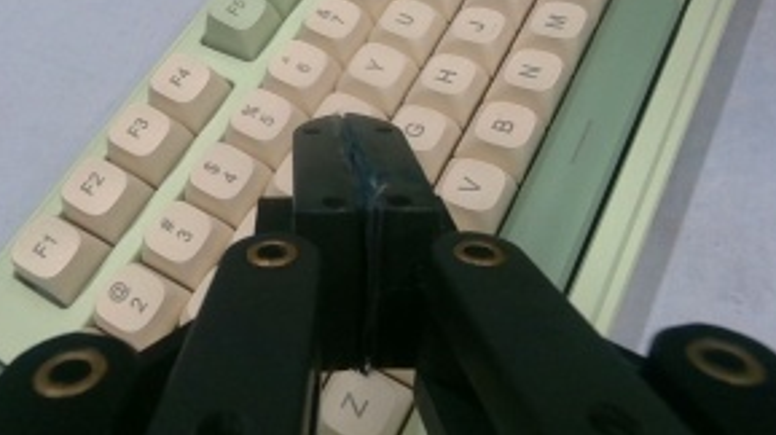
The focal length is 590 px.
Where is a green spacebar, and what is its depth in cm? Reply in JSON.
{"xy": [554, 210], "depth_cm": 13.2}
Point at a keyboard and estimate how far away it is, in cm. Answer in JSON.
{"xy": [495, 14], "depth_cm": 16.1}
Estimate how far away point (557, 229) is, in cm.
13.0
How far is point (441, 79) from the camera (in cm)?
15.3
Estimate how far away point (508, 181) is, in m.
0.138
